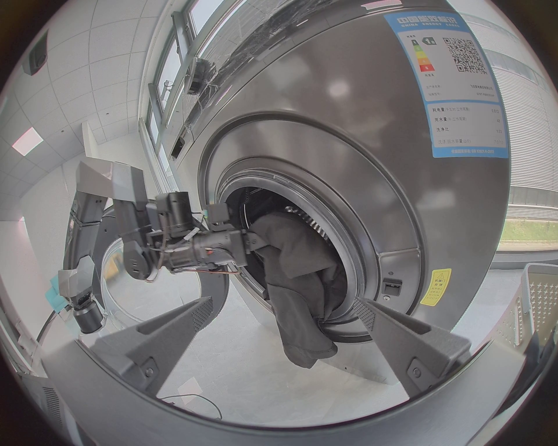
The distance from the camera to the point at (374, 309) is 7.0 centimeters.
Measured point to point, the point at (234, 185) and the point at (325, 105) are 17.4 centimeters apart.
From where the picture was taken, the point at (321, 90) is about 9.2 centimeters away.
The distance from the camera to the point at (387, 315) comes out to 6.0 centimeters.
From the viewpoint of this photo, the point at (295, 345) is 24.8 centimeters away.
